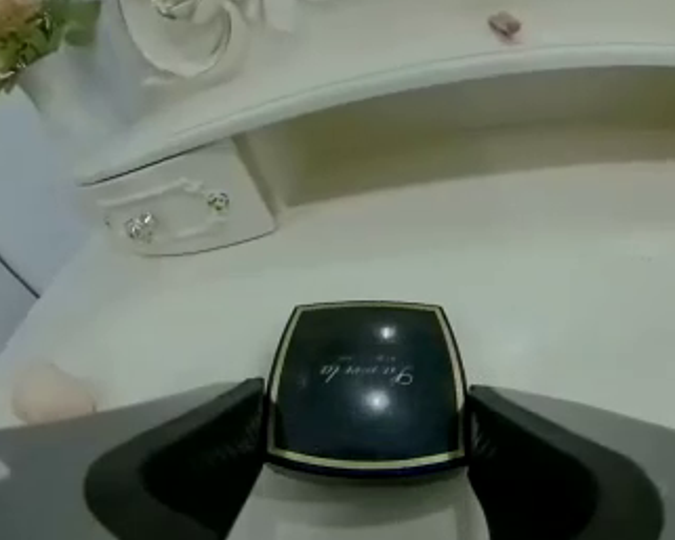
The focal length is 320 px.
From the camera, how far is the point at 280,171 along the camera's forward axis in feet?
0.772

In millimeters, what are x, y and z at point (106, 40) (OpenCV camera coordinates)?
(-275, -255, 270)

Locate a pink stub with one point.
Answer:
[505,26]

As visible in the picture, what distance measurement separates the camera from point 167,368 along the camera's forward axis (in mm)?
175

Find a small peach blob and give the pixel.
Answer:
[51, 393]

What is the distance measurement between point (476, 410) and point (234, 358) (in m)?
0.126

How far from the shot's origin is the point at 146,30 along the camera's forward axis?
0.230 metres

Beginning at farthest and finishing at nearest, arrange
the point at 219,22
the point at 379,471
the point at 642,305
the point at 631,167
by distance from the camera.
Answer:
the point at 219,22 → the point at 631,167 → the point at 642,305 → the point at 379,471

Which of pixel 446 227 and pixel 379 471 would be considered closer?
pixel 379 471

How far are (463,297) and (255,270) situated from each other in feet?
0.433

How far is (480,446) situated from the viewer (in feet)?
0.254

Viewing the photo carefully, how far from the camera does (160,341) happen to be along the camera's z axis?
0.191m

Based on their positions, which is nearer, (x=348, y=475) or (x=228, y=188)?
(x=348, y=475)

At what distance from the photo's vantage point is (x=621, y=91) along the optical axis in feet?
0.597

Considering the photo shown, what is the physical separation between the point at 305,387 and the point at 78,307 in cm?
27.5

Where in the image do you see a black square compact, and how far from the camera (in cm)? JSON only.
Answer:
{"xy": [366, 385], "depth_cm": 9.0}

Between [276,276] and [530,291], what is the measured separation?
0.145m

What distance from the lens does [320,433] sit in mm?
86

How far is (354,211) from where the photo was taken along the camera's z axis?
221 millimetres

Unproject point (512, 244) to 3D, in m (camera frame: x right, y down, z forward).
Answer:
(0.095, -0.013, 0.159)
